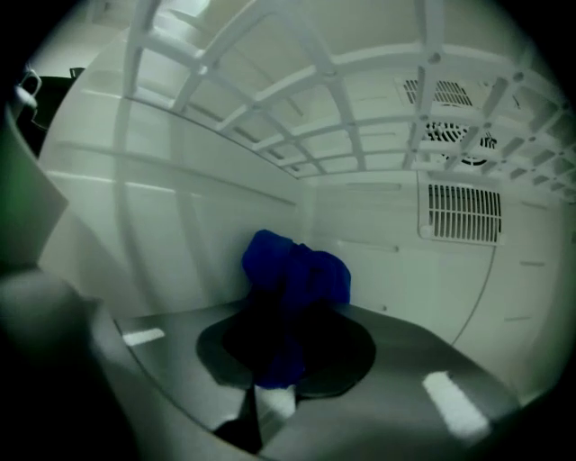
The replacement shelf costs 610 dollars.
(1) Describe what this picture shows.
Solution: A wrist or gripper camera looks into a white compartment with a grid shelf above, vents on the back wall, and a lumpy blue item at the gripper.
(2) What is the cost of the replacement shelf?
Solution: The replacement shelf costs 610 dollars.
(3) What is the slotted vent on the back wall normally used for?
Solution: It normally lets air flow through.
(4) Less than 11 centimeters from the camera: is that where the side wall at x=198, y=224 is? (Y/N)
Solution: Y.
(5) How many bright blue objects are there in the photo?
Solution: There is one bright blue object.
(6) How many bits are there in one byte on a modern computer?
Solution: There are eight bits in one byte.
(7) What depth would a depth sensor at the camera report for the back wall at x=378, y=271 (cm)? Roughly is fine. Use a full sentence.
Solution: The picture puts the back wall at x=378, y=271 at a depth of 11 centimeters.
